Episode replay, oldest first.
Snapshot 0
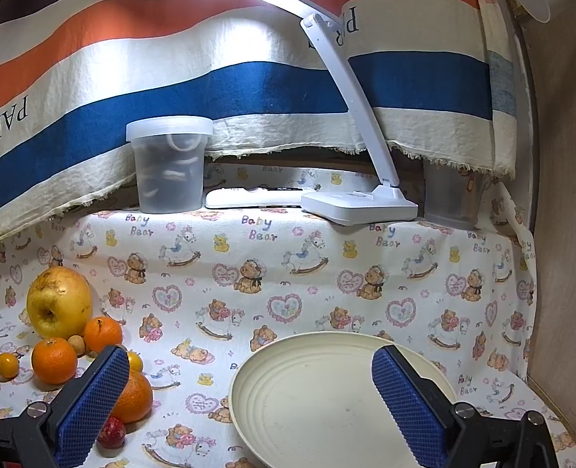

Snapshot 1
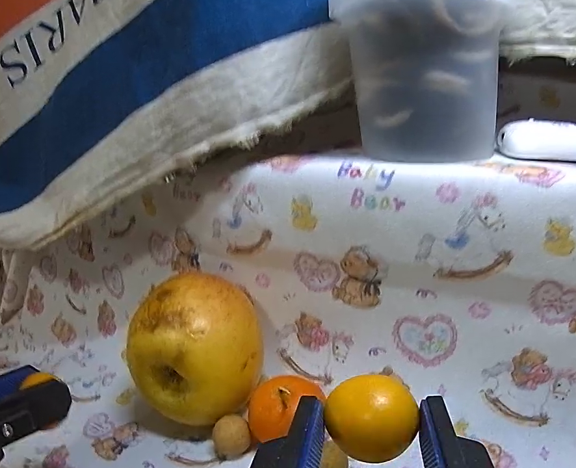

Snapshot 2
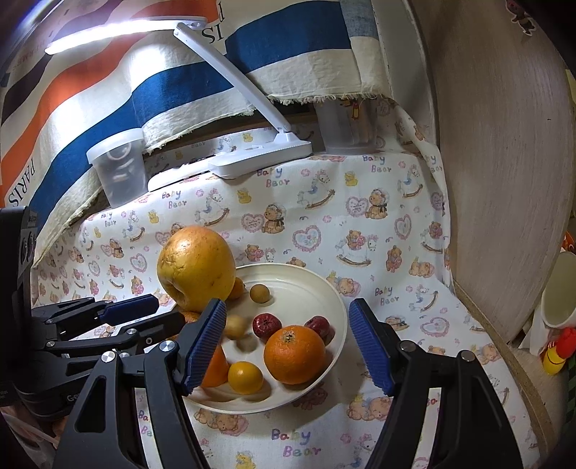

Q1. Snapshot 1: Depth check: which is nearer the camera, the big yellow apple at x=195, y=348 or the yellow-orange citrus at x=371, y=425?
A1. The yellow-orange citrus

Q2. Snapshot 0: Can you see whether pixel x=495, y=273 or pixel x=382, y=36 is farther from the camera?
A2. Pixel x=495, y=273

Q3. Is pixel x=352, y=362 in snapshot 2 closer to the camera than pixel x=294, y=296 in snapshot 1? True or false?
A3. True

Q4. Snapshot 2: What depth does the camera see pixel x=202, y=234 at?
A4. About 21.0 centimetres

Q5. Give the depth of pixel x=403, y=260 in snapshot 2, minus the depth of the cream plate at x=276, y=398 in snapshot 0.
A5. 4.2 centimetres

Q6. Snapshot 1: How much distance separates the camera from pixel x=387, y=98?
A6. About 19.6 centimetres

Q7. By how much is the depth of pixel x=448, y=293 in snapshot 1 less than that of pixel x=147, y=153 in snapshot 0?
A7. 9.6 centimetres

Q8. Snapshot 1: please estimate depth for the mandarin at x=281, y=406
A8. About 19.3 centimetres

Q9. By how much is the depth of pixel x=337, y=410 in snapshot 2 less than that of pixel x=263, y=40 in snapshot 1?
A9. 7.0 centimetres

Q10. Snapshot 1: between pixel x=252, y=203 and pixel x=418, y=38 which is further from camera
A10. Pixel x=252, y=203

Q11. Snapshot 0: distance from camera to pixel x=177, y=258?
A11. About 29.5 centimetres

